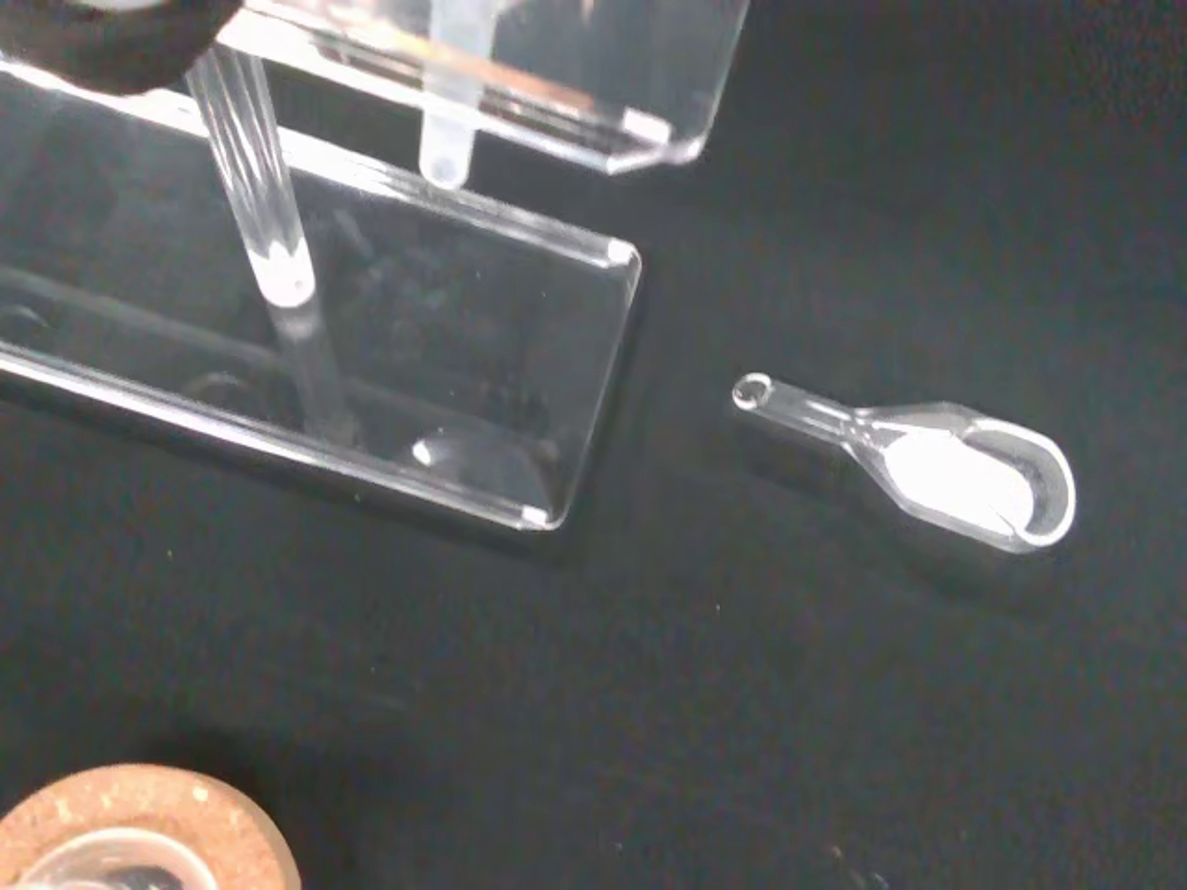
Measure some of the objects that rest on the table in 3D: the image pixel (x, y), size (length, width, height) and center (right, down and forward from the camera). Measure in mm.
- glass weighing funnel: [1006, 486], [104, 32, 20], [93, 2, 341] mm

